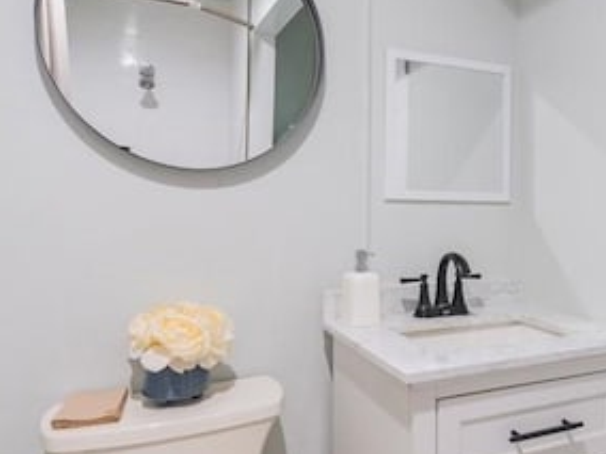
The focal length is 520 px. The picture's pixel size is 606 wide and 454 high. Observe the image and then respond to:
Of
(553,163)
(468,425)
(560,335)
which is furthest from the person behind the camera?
(553,163)

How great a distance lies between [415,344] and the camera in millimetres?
1160

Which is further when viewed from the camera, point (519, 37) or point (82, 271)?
point (519, 37)

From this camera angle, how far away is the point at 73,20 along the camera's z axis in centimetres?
133

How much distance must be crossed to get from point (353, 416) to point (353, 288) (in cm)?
32

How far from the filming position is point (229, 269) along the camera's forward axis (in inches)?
56.2

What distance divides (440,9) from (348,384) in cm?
115

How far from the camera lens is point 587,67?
1311 mm

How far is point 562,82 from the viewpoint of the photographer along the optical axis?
1.41 meters

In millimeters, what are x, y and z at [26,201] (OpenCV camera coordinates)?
(-596, -59, 1333)

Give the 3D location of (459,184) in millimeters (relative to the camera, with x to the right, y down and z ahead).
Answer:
(509, -134, 1569)

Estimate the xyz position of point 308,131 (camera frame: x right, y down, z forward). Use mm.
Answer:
(36, -267, 1472)

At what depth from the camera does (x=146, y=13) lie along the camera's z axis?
1365 mm

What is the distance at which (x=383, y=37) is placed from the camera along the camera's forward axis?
1512mm

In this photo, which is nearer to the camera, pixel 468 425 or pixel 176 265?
pixel 468 425

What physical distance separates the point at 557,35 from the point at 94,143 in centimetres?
130

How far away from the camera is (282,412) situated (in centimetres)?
147

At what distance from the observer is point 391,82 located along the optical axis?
1.51 metres

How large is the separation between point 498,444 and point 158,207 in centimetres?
97

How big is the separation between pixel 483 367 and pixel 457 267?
0.53 m

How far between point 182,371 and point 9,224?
0.52 metres

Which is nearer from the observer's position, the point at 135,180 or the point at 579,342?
the point at 579,342

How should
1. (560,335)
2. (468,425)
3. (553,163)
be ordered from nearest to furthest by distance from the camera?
(468,425), (560,335), (553,163)
